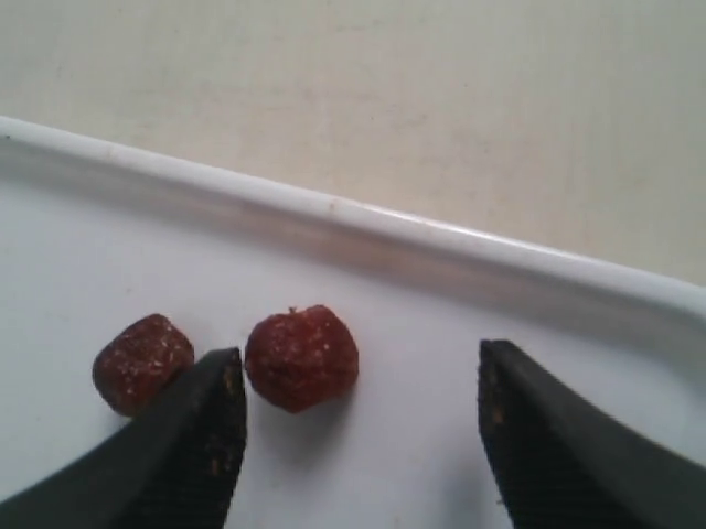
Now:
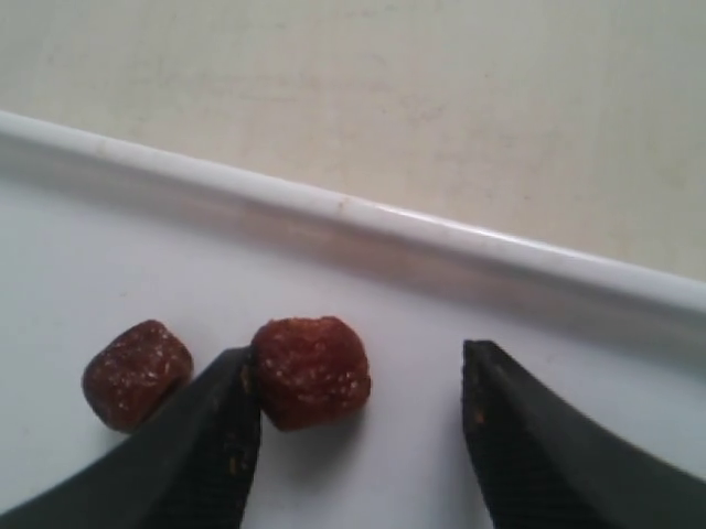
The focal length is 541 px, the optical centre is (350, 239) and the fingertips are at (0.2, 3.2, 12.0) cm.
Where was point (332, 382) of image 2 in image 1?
[324, 368]
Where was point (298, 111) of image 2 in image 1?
[293, 119]
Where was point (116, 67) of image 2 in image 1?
[121, 77]
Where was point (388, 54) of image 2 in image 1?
[377, 67]
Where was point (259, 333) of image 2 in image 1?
[257, 324]
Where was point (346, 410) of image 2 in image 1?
[338, 394]
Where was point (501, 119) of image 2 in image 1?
[480, 127]
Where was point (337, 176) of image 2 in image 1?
[328, 179]
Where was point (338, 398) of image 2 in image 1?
[330, 382]
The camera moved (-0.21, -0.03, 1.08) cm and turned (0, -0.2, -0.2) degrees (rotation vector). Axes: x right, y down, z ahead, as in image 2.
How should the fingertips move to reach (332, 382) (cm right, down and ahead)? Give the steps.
Match in image 1: (324, 368)
Lens distortion: small
Without the rotation = (324, 368) rotated by (0, 0.2, 0.2) degrees = (325, 368)
Disparity in y = 368 - 382 = -14 px
Pixels from centre = 368 - 239 = 129 px
Depth = (focal length × move down - pixels from centre × move ahead) / disparity = (541 × (-0.03) - 129 × 1.08) / (-14) = (-16.23 - 139.32) / (-14) = -155.55 / (-14) = 11.1 cm
Right of the camera = (x - centre x) × depth / focal length = (332 - 350) × 11.1 / 541 = -0.4 cm
Down from the camera = (y - centre y) × depth / focal length = (382 - 239) × 11.1 / 541 = 2.9 cm
From the fingertips = (right, down, depth) - fingertips = (-0.4, 2.9, 11.1) - (0.2, 3.2, 12.0) = (-0.6, -0.3, -0.9) cm
If I closed now, would that point be between the fingertips? yes
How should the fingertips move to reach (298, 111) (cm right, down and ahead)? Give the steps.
Match in image 1: (293, 119)
Lens distortion: small
Without the rotation = (293, 119) rotated by (0, 0.2, 0.2) degrees = (295, 119)
Disparity in y = 119 - 111 = 8 px, too small to triangulate
Estimated depth ≈ 14.7 cm
Right of the camera = (x - centre x) × depth / focal length = (298 - 350) × 14.7 / 541 = -1.4 cm
Down from the camera = (y - centre y) × depth / focal length = (111 - 239) × 14.7 / 541 = -3.5 cm
From the fingertips = (right, down, depth) - fingertips = (-1.4, -3.5, 14.7) - (0.2, 3.2, 12.0) = (-1.6, -6.7, 2.7) cm
If I closed now, would that point be between the fingertips? no
